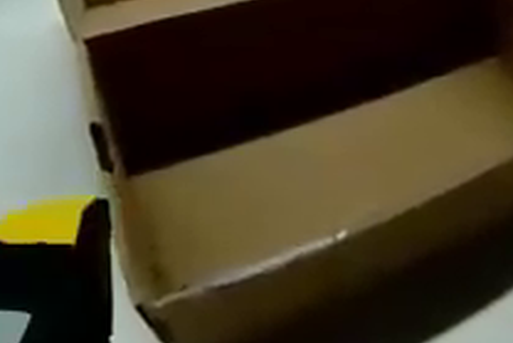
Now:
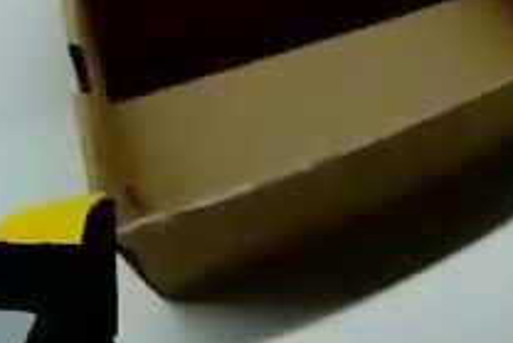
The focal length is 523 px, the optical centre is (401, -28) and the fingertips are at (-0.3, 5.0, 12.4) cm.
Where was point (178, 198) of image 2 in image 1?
[202, 274]
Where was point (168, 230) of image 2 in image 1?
[197, 304]
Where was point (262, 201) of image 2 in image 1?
[284, 275]
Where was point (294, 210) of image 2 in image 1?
[316, 283]
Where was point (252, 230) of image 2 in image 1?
[274, 303]
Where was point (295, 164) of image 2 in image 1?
[317, 240]
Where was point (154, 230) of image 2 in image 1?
[183, 304]
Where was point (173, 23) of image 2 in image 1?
[188, 99]
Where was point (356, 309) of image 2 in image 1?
out of view
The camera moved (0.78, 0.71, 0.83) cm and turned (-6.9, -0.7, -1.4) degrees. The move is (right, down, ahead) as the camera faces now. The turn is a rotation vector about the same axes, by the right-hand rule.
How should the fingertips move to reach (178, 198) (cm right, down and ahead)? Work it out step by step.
In image 1: (202, 274)
Lens distortion: too large to triangulate
Estimated depth: about 23.2 cm
Right of the camera: about -11.4 cm
Down from the camera: about 11.6 cm
From the fingertips = (right, down, depth) - fingertips = (-11.4, 11.6, 23.2) - (-0.3, 5.0, 12.4) = (-11.1, 6.6, 10.8) cm
Between the fingers? no
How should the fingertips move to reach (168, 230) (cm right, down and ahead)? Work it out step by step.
In image 1: (197, 304)
Lens distortion: too large to triangulate
Estimated depth: about 15.0 cm
Right of the camera: about -7.9 cm
Down from the camera: about 8.8 cm
From the fingertips = (right, down, depth) - fingertips = (-7.9, 8.8, 15.0) - (-0.3, 5.0, 12.4) = (-7.6, 3.8, 2.6) cm
Between the fingers? no
